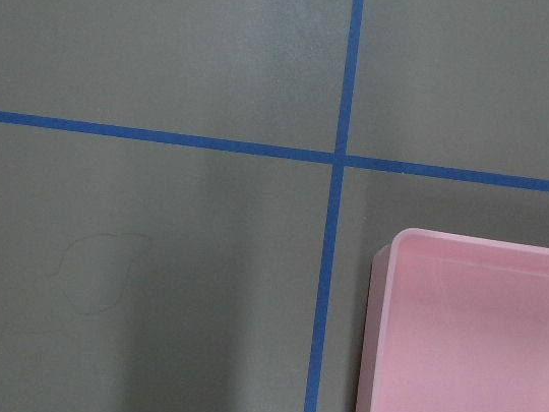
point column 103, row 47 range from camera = 434 mm
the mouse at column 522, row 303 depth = not in frame
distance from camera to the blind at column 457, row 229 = can't see any blind
